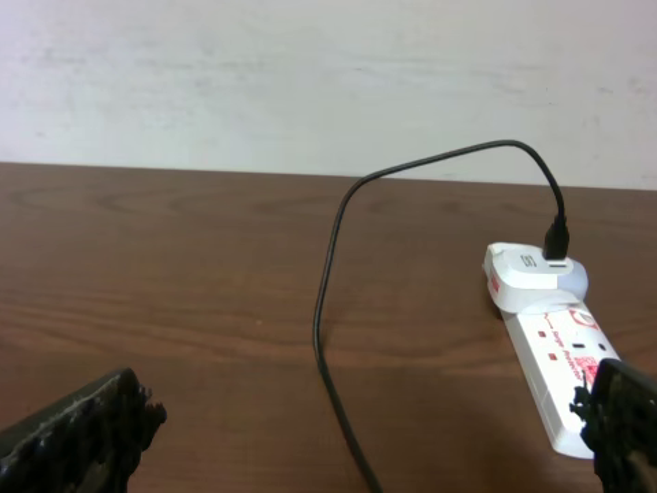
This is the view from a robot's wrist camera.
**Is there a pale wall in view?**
yes

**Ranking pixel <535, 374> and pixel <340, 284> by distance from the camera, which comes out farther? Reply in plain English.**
Looking at pixel <535, 374> and pixel <340, 284>, the one further back is pixel <340, 284>.

